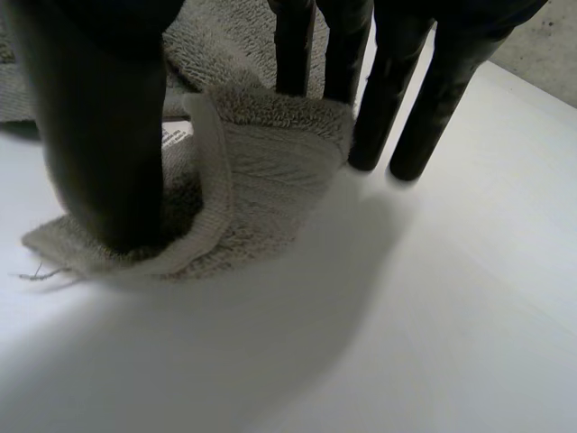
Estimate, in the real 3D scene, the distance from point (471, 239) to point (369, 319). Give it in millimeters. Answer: Approx. 121 millimetres
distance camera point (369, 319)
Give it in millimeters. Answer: Approx. 209 millimetres
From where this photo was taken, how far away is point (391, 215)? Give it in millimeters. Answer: Approx. 265 millimetres
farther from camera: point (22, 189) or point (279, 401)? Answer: Point (22, 189)
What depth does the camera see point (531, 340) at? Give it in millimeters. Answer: Approx. 231 millimetres
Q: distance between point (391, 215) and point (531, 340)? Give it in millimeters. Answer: Approx. 121 millimetres
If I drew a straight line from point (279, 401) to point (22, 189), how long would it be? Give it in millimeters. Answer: Approx. 186 millimetres
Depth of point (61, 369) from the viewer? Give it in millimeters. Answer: Approx. 159 millimetres
